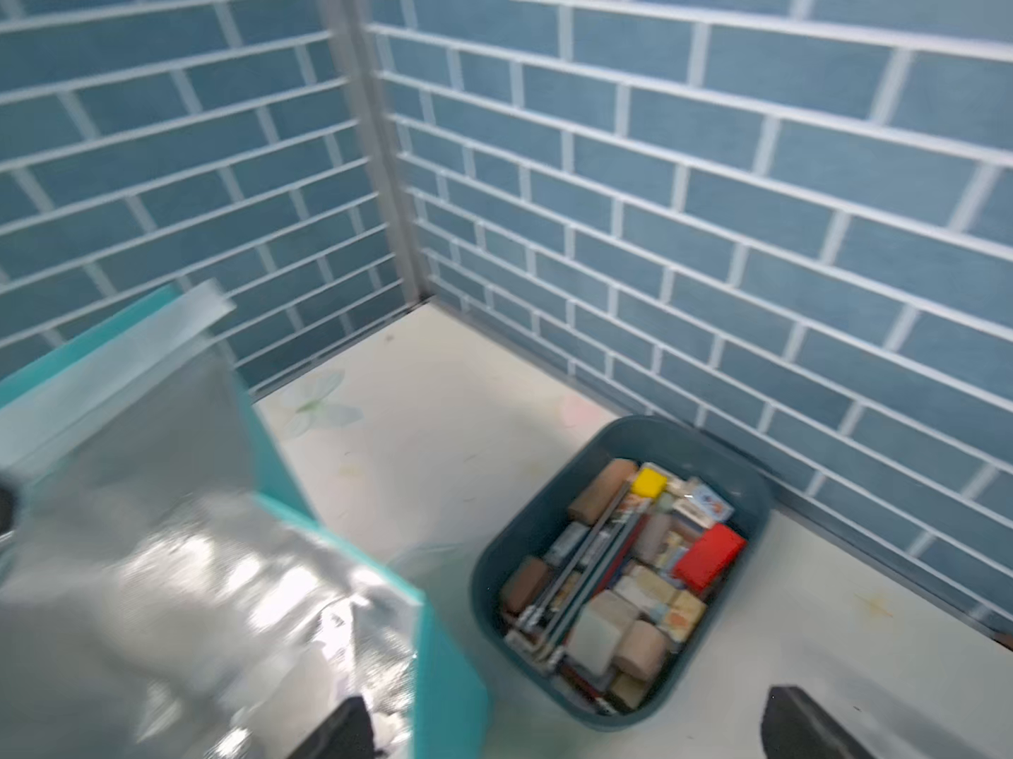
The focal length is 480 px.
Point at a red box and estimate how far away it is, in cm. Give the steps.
Position in the image: (716, 548)
Opposite edges: (685, 583), (732, 531)
Apparent size = √((732 − 685)² + (583 − 531)²) = 70 px
Real size ≈ 6.3 cm
Depth = focal length × real size ÷ apparent size = 480 × 6.3 ÷ 70 = 43.2 cm
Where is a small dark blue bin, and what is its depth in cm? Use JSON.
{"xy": [646, 439], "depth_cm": 47.7}
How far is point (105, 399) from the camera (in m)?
0.176
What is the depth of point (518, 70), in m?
0.439
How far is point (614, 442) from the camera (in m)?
0.475
